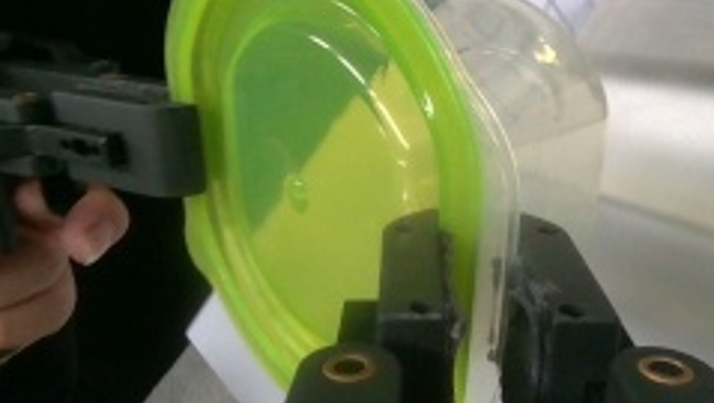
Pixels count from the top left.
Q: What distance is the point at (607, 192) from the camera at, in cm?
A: It's roughly 36 cm from the lens.
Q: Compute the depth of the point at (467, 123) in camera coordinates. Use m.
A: Roughly 0.10 m from the viewpoint.
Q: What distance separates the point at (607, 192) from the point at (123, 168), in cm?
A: They're about 27 cm apart.
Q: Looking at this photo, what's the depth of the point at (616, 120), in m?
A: Roughly 0.38 m from the viewpoint.
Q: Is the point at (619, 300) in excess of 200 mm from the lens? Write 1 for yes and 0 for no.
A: 1
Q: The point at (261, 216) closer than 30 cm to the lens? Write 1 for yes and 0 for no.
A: 1
